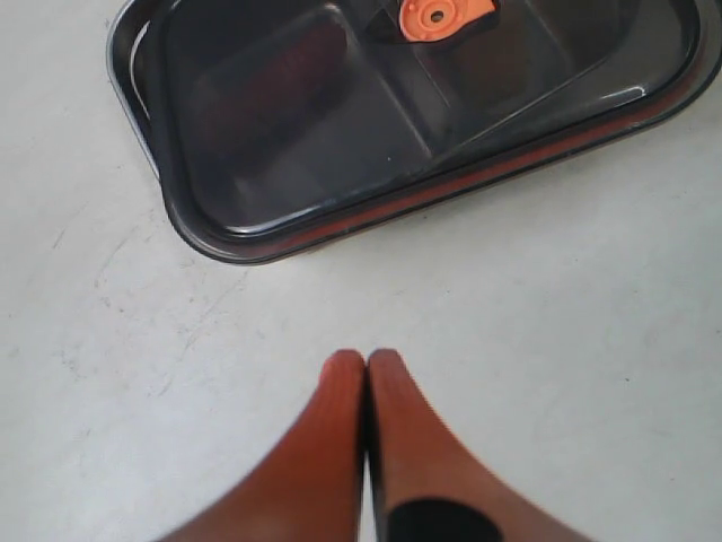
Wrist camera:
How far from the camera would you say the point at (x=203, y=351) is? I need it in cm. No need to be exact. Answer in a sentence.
The distance between the lens and the point at (x=203, y=351) is 29 centimetres.

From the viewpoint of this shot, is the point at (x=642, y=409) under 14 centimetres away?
nope

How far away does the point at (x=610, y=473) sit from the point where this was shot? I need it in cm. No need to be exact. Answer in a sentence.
The point at (x=610, y=473) lies at roughly 25 centimetres from the camera.

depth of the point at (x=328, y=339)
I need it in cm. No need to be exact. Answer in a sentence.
The range from the camera to the point at (x=328, y=339) is 28 centimetres.

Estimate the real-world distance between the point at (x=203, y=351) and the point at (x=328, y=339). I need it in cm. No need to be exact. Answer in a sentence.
The direct distance between the point at (x=203, y=351) and the point at (x=328, y=339) works out to 7 centimetres.

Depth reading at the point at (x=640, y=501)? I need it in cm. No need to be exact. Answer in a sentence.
The distance between the camera and the point at (x=640, y=501) comes out to 25 centimetres.

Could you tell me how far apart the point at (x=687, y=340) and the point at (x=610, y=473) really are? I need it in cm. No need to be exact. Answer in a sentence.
The distance of the point at (x=687, y=340) from the point at (x=610, y=473) is about 7 centimetres.

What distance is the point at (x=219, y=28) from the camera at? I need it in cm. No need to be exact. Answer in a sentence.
The range from the camera to the point at (x=219, y=28) is 25 centimetres.

